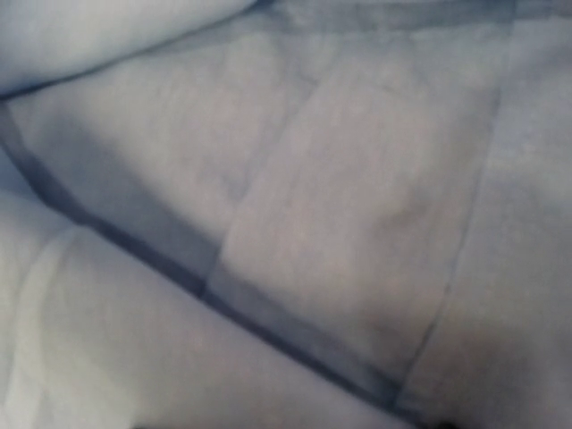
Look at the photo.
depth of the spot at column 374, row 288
3.5 in
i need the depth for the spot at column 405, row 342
3.5 in
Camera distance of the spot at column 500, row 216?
3.4 in
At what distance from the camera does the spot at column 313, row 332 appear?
3.6 in
